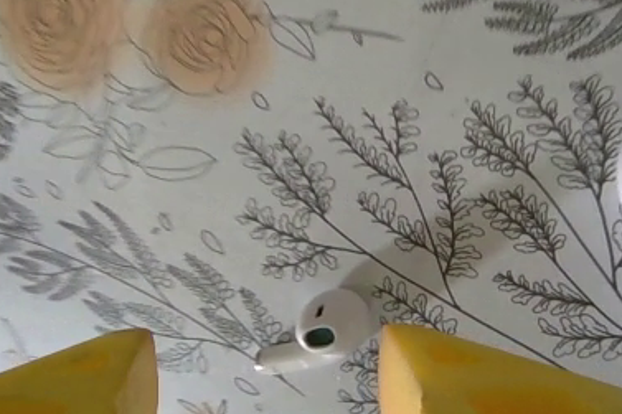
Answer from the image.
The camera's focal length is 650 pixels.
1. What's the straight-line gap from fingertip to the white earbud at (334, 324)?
About 0.039 metres straight-line.
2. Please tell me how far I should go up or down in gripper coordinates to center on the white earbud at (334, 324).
Shift 0.021 metres down.
